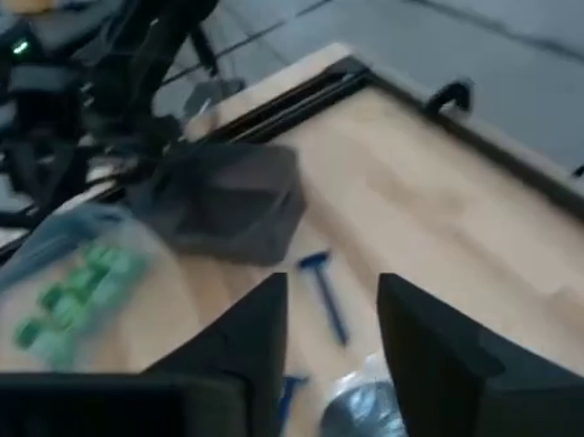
- In three-dimensional space, how far apart are the razor near 324,287 and pixel 115,335 (cm)?
- Approx. 25.9 cm.
- The razor near 324,287 is how far from the camera (cm)?
- Approx. 47.1 cm.
- Tell me how far into the scene pixel 400,63 sits, measured from the camera. In cm, please.
- Approx. 230.0 cm.
- I'm wondering how far pixel 400,63 is from pixel 137,185. In cm, please.
- Approx. 206.8 cm.
- How far does the camera sit from pixel 115,335 (cm)?
- Approx. 50.8 cm.
